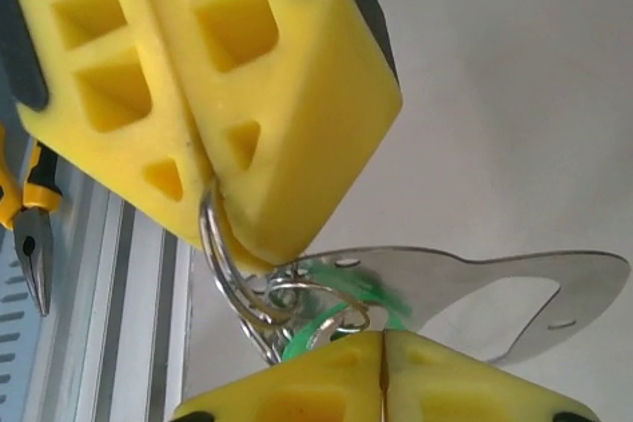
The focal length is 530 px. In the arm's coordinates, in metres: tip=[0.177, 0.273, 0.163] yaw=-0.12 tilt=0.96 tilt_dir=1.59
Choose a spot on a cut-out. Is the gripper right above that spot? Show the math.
Cut-out: at (526, 297)
Where the gripper would land: (448, 407)
Offset right in the picture ≈ 0.039 m
Offset up in the picture ≈ 0.047 m
Picture right, in the arm's axes = (cos(yaw), sin(yaw)) = (cos(-0.12), sin(-0.12)) = (0.993, -0.120)
Picture up, in the arm's axes = (-sin(yaw), cos(yaw)) = (0.120, 0.993)
Move = offset right × picture right + offset up × picture up = 0.039 × (0.993, -0.120) + 0.047 × (0.120, 0.993) = (0.044, 0.042) m
Target = tip + move = (0.177, 0.273) + (0.044, 0.042) = (0.221, 0.315) m
Distance to move = √(0.044² + 0.042²) = 0.061 m
Lined up (within 0.02 m)? 0.061 ≥ 0.02, so no
